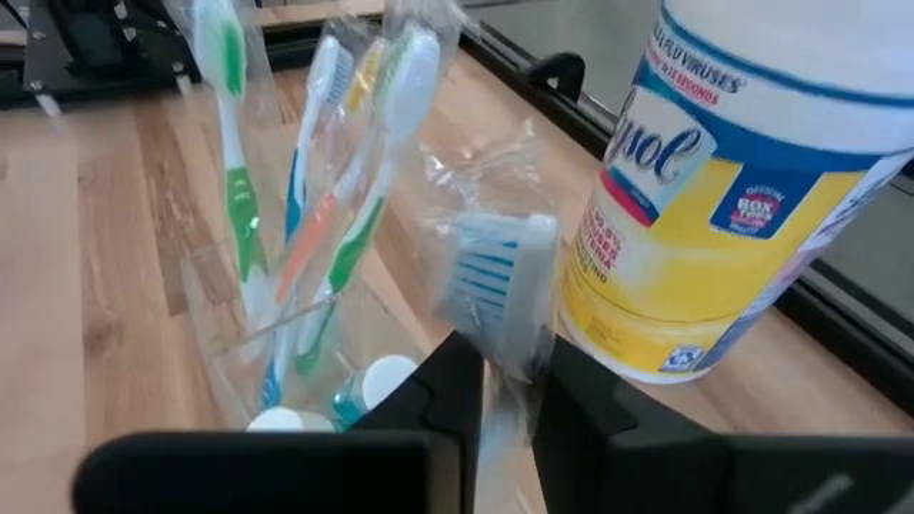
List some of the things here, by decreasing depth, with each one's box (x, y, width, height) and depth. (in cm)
1. black metal bracket: [520, 53, 66, 50], 49.2 cm
2. clear plastic container: [181, 244, 243, 186], 23.2 cm
3. blue and white toothbrush: [286, 34, 67, 209], 21.1 cm
4. yellow wipes canister: [561, 0, 353, 383], 15.8 cm
5. green and white toothbrush: [296, 24, 145, 350], 13.5 cm
6. green and white toothbrush: [193, 0, 77, 330], 13.4 cm
7. blue and white toothbrush: [436, 213, 124, 167], 8.3 cm

